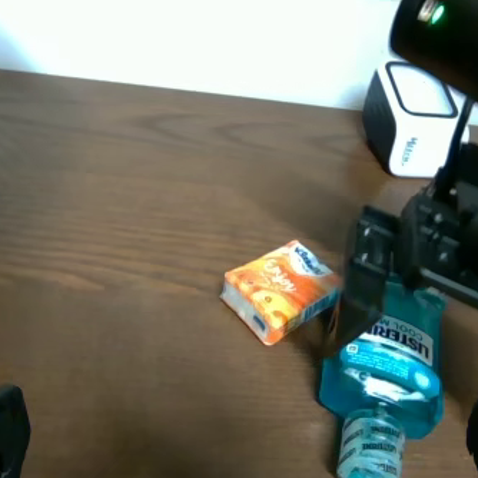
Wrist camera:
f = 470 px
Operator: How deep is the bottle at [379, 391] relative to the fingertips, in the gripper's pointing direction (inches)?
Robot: Around 4.9 inches
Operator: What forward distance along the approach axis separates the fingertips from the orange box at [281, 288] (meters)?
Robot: Around 0.200 meters
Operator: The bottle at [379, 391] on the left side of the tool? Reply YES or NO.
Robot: NO
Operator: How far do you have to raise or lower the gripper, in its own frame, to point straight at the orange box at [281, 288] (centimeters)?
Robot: Down 9.0 centimeters
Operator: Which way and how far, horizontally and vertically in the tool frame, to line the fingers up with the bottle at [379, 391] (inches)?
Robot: Right 2.9 inches, down 4.4 inches
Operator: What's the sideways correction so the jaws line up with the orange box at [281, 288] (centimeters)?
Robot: Right 2.4 centimeters
